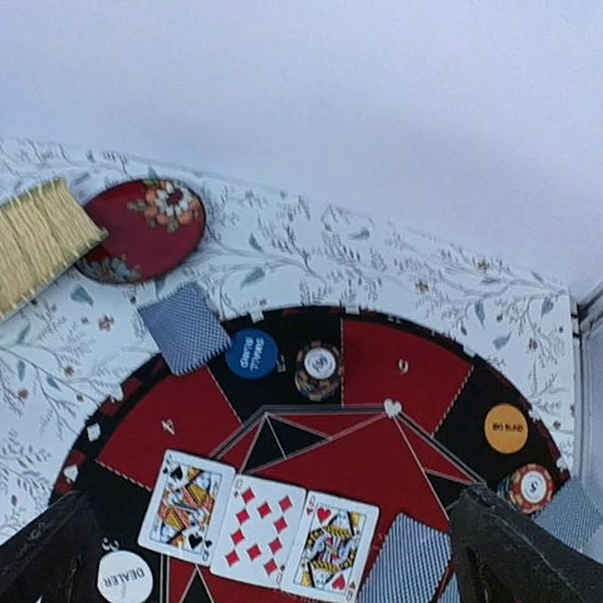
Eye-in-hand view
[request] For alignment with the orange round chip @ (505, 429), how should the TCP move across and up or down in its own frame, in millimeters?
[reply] 222mm to the right; 172mm down
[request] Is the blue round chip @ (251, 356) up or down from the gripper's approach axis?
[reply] Down
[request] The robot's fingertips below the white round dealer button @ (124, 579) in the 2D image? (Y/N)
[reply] N
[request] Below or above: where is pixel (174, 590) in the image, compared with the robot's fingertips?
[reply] Below
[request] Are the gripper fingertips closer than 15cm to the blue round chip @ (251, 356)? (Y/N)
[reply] N
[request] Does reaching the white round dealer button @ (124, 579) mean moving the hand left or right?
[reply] Left
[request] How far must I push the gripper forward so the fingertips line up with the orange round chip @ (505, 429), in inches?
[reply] 7.9in
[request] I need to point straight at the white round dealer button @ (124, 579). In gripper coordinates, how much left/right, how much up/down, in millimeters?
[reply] 114mm to the left; 229mm down
